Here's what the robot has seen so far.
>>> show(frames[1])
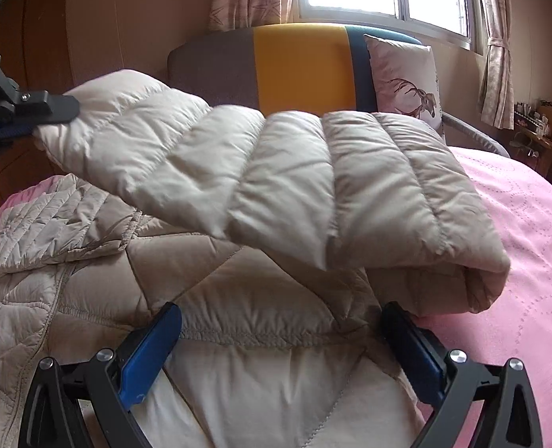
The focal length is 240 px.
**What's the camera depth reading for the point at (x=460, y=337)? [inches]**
Maybe 4.7 inches.

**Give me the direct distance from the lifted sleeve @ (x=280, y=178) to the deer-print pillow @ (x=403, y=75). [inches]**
It's about 37.9 inches.

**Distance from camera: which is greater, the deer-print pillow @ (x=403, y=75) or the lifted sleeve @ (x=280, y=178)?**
The deer-print pillow sits farther back.

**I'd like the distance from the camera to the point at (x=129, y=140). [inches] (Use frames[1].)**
I'd estimate 3.8 inches.

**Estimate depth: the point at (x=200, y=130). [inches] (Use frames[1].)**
4.5 inches from the camera.

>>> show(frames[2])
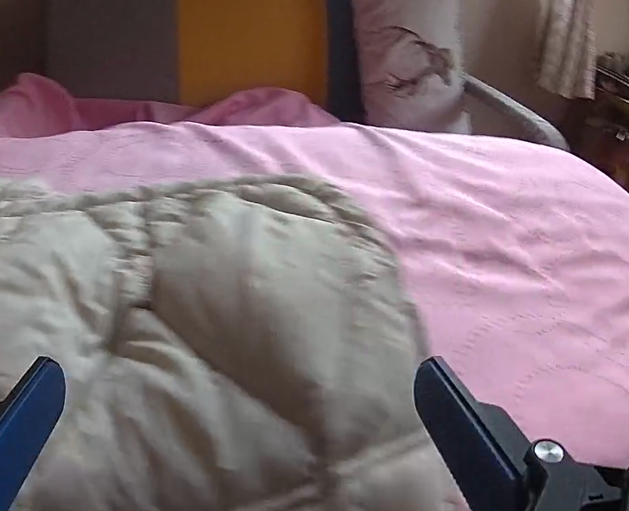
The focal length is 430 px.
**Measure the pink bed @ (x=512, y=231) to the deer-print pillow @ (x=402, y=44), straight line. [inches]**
Straight line: 30.5 inches.

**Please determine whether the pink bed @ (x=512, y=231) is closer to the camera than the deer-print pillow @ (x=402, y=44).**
Yes.

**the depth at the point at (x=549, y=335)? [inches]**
Close to 11.1 inches.

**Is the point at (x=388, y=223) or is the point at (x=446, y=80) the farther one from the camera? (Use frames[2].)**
the point at (x=446, y=80)

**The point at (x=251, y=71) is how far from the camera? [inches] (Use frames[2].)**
About 40.4 inches.

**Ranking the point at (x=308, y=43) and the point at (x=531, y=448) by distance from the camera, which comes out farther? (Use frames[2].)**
I'd go with the point at (x=308, y=43).

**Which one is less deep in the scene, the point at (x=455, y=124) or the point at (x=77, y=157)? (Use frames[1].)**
The point at (x=77, y=157) is closer to the camera.

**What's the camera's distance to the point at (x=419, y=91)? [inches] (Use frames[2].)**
Maybe 40.3 inches.

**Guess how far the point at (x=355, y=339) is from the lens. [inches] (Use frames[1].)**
3.9 inches, roughly.

